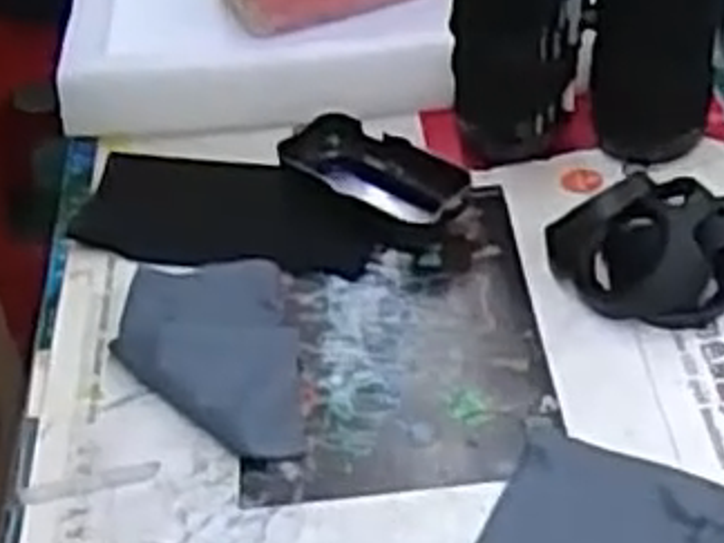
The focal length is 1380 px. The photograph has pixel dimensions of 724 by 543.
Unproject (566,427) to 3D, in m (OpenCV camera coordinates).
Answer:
(0.090, 0.068, 0.612)

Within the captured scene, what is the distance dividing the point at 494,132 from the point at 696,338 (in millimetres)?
192

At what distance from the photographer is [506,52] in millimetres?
722

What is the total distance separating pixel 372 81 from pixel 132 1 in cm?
31.7

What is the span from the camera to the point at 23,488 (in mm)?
619

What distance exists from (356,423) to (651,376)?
0.443 feet

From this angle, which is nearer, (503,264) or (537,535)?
(537,535)

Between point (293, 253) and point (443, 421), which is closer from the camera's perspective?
point (443, 421)

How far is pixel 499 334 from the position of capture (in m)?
0.667

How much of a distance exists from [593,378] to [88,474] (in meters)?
0.232

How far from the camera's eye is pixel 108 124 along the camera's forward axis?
0.825 meters

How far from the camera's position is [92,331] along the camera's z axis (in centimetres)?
71.4

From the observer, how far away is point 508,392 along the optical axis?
63.7cm

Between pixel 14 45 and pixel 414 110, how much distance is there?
3.364 ft

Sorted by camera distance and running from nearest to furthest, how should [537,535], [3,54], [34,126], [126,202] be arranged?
[537,535] → [126,202] → [3,54] → [34,126]

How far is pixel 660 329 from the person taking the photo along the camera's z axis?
654 mm

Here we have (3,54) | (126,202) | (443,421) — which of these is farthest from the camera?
(3,54)

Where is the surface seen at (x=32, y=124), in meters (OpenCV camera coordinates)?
(-0.557, -0.249, 2.299)

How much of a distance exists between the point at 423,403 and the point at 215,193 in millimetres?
202

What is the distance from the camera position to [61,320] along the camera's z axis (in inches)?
28.66

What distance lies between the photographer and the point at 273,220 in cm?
74.1

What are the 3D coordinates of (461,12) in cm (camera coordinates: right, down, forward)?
(5.2, -13.4, 70.9)

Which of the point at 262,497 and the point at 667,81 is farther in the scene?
the point at 667,81
